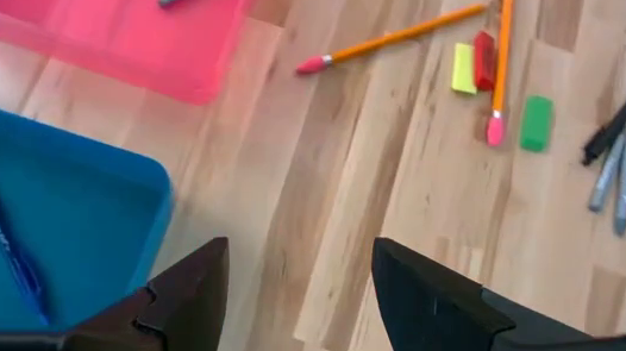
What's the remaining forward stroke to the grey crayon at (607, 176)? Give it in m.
0.222
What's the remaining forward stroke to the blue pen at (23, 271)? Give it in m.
0.151
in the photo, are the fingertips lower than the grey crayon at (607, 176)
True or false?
true
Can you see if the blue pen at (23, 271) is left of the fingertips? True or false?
true
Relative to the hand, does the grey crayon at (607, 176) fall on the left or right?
right
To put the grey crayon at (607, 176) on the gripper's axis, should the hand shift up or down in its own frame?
down
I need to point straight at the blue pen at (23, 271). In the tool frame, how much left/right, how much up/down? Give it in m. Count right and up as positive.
[-0.197, -0.099]
